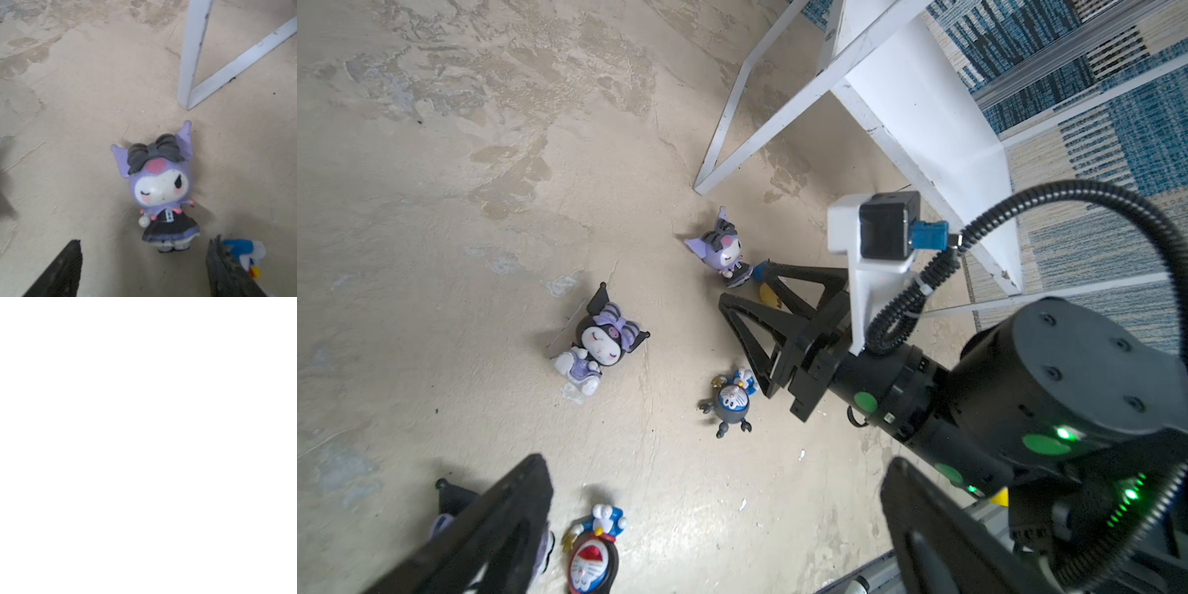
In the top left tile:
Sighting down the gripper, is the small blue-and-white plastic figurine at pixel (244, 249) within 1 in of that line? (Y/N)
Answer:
N
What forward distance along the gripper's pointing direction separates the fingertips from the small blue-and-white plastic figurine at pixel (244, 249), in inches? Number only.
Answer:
0.5
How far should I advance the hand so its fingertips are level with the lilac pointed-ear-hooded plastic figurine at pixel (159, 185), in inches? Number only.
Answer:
0.9
